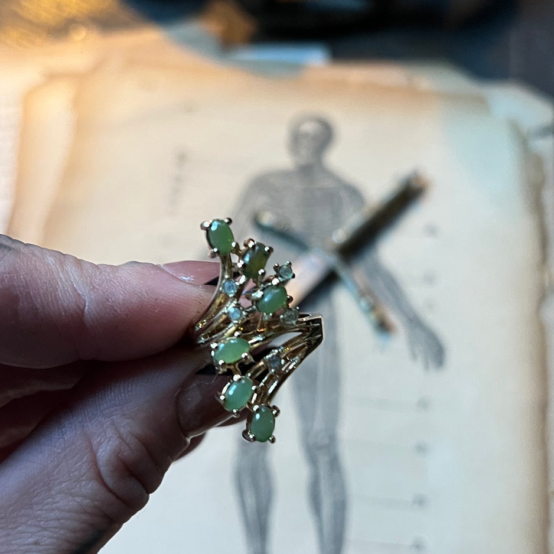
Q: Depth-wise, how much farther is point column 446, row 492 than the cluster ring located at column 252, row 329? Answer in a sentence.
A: Relative to the cluster ring located at column 252, row 329, point column 446, row 492 is further back by 6 centimetres.
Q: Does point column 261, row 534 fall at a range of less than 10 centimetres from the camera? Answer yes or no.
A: No.
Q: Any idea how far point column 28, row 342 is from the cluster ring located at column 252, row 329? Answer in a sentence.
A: A string stretched from point column 28, row 342 to the cluster ring located at column 252, row 329 would measure 3 centimetres.
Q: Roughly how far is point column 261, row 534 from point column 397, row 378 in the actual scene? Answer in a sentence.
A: Going straight from point column 261, row 534 to point column 397, row 378 covers 4 centimetres.
